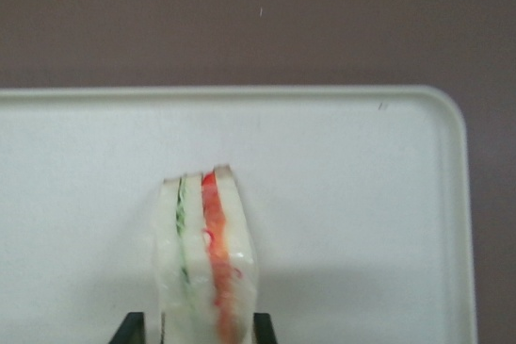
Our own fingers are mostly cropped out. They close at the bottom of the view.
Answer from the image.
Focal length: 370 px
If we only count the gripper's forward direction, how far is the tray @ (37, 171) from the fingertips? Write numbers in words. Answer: eighty-two millimetres
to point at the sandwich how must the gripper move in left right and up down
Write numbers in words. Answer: three millimetres to the right / sixteen millimetres up
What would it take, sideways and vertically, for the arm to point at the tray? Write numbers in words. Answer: one hundred nine millimetres to the left / sixty-seven millimetres up
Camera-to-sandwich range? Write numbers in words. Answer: one hundred sixty-three millimetres
